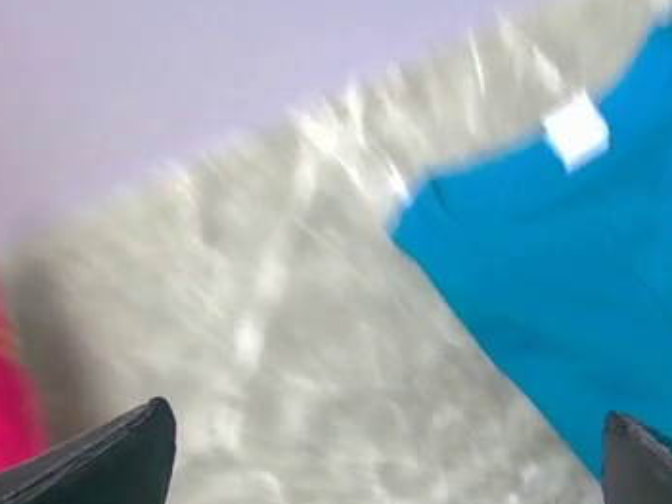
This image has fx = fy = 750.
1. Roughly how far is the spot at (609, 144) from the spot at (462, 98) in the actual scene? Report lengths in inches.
3.2 inches
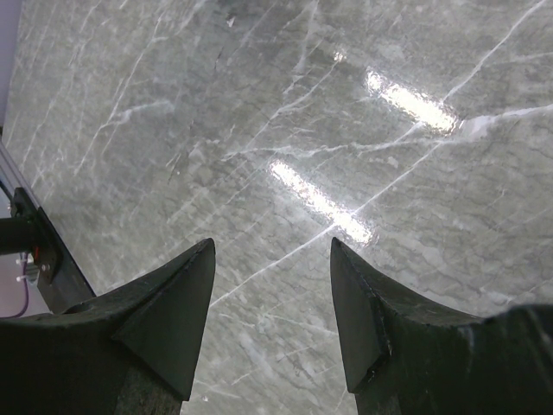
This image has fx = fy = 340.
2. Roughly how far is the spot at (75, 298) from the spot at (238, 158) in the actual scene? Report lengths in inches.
15.6 inches
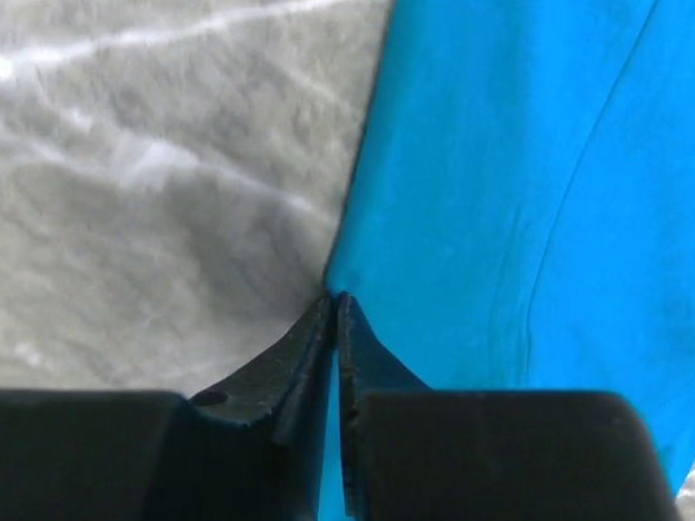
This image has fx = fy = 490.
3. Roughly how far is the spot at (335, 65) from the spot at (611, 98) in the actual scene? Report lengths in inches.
3.6 inches
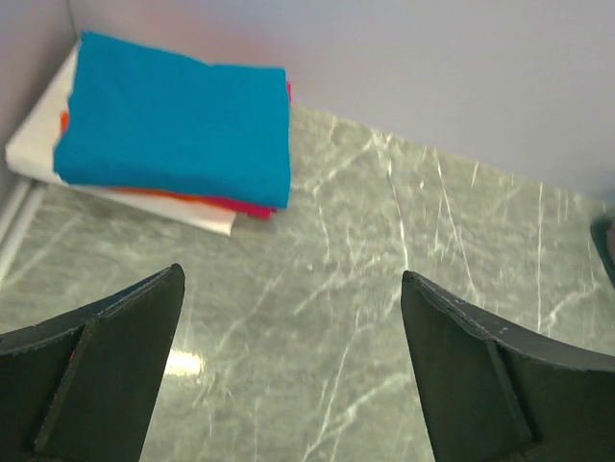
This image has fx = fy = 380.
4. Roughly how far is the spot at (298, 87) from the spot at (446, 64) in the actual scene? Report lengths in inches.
8.6 inches
